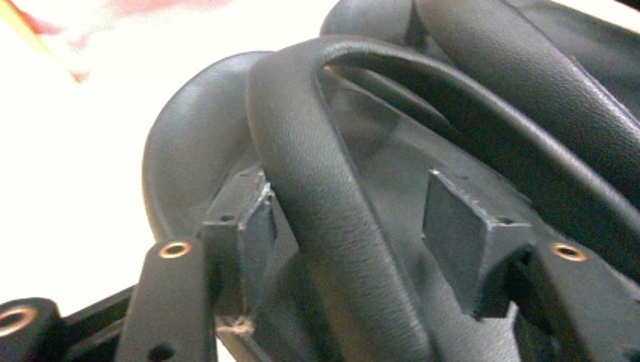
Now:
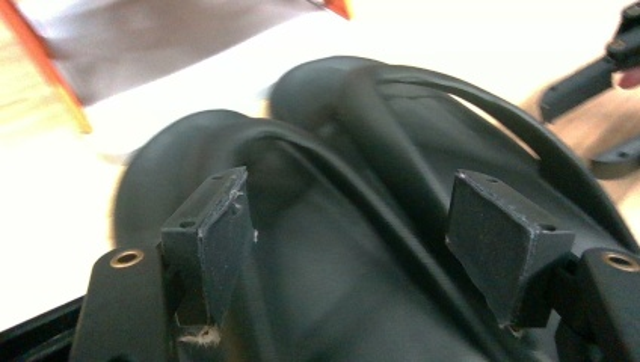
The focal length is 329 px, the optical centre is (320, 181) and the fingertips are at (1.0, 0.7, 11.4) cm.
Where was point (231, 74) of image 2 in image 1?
[251, 23]
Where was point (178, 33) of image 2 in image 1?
out of view
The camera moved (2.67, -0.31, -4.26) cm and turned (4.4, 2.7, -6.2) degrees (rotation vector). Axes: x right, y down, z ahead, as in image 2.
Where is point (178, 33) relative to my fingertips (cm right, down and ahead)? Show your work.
Same point in image 1: out of view, so can't triangulate
Depth ~ 29.2 cm
Right of the camera = (x - centre x) * depth / focal length = (178 - 320) * 29.2 / 329 = -12.6 cm
Down from the camera = (y - centre y) * depth / focal length = (33 - 181) * 29.2 / 329 = -13.1 cm
From the fingertips = (right, down, depth) - fingertips = (-12.6, -13.1, 29.2) - (1.0, 0.7, 11.4) = (-13.6, -13.8, 17.8) cm
Would the fingertips close on that exact spot? no
